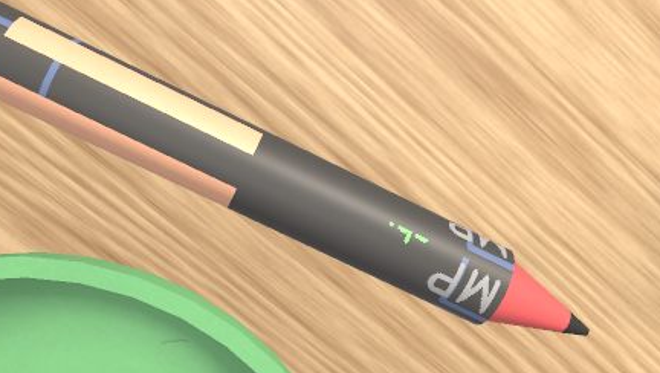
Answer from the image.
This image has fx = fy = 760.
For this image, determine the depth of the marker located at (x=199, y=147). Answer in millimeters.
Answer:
around 104 mm
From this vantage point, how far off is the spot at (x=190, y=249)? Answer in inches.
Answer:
around 4.9 in
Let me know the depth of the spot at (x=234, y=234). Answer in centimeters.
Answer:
around 12.2 cm
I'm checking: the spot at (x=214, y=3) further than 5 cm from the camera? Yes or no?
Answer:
yes
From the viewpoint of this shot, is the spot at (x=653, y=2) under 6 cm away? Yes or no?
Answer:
no
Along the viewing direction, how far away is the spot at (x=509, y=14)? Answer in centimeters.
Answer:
around 10.9 cm
